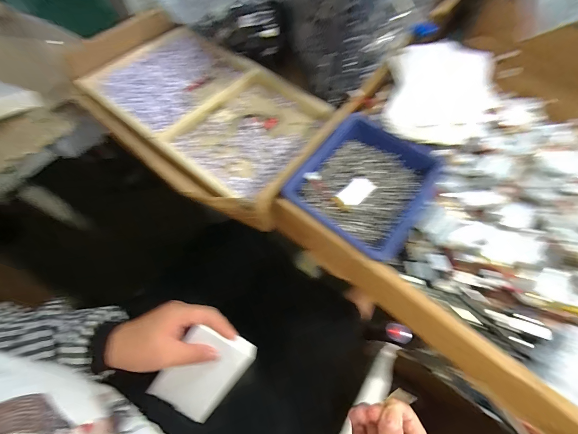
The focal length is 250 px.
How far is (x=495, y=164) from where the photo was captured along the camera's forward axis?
28.6 centimetres

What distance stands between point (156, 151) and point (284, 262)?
0.417m

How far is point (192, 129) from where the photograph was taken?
0.347 meters

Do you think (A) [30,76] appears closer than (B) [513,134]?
No

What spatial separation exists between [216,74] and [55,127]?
0.771ft

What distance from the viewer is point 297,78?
37.6 cm

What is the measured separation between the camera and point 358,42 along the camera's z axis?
0.307 metres

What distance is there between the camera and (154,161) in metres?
0.307

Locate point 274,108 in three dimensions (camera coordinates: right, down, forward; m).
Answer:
(-0.021, -0.161, 0.379)

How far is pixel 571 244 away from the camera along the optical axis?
0.848 feet

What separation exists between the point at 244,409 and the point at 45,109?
0.672m

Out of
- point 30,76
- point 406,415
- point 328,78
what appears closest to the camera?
point 406,415

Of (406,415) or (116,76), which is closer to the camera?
(406,415)

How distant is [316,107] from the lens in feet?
1.216

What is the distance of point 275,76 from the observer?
39.6 centimetres

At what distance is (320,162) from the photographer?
0.289 metres

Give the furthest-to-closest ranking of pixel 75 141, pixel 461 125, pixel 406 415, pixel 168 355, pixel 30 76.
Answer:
pixel 30 76 → pixel 75 141 → pixel 461 125 → pixel 168 355 → pixel 406 415

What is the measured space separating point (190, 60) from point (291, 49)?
16.9 centimetres

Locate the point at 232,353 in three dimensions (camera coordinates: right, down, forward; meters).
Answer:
(-0.063, 0.152, 0.282)

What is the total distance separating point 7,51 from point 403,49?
0.674m

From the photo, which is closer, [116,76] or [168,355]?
[168,355]

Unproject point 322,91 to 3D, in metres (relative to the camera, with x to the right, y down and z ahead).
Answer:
(0.047, -0.176, 0.355)

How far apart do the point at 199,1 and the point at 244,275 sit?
0.534 m
